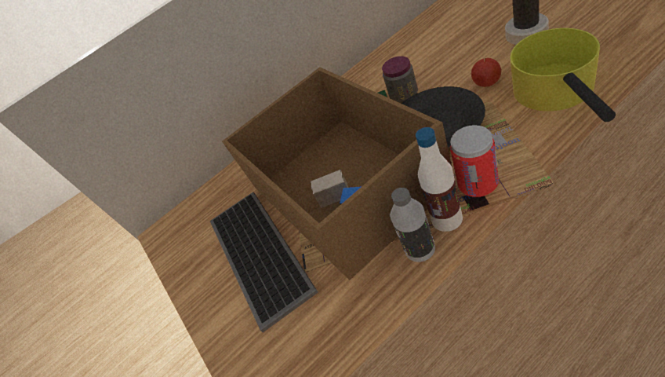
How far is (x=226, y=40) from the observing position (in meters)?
1.086

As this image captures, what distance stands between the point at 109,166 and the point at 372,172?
2.103 ft

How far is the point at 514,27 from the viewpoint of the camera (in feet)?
3.663

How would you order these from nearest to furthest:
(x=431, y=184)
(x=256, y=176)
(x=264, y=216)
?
(x=431, y=184), (x=256, y=176), (x=264, y=216)

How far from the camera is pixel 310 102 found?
3.526 feet

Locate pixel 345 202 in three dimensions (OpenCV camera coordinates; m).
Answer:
(0.022, 0.023, 0.735)

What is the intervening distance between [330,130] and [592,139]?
1.249 m

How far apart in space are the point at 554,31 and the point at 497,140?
287 mm

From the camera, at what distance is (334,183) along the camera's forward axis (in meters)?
0.940

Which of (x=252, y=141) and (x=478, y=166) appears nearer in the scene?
(x=478, y=166)

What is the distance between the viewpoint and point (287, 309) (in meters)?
0.824

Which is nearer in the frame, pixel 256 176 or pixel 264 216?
pixel 256 176

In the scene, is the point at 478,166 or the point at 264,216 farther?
the point at 264,216

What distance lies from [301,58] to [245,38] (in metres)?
0.184

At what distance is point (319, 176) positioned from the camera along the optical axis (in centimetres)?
105.1

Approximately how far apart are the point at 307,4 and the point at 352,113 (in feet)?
1.168

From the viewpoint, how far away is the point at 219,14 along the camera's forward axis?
3.437 feet

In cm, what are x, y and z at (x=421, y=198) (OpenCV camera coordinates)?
(17.6, 1.9, 85.2)

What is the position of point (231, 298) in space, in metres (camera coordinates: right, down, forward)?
(-0.212, 0.230, 0.905)

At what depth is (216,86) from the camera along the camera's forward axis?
1123mm

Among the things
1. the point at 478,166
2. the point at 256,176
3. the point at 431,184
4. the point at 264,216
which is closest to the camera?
the point at 431,184

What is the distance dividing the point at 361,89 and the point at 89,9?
220.6 cm

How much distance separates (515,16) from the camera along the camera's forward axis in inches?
42.92
